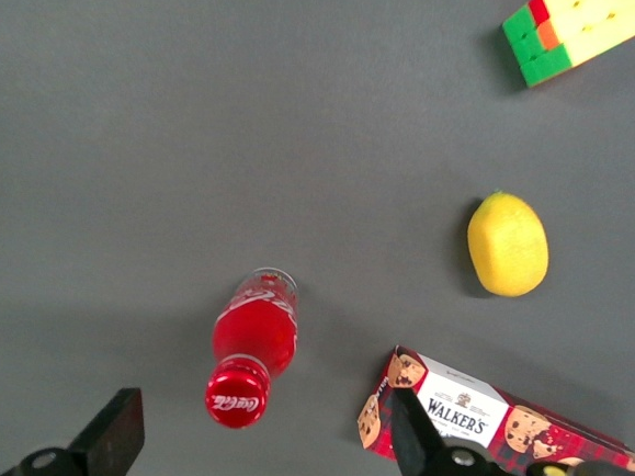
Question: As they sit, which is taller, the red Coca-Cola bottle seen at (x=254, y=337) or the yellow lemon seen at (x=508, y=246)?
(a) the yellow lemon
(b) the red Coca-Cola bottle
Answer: b

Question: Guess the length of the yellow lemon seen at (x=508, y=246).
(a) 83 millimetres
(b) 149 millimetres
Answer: a

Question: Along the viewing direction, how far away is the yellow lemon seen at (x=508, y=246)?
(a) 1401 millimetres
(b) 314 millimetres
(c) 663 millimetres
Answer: b

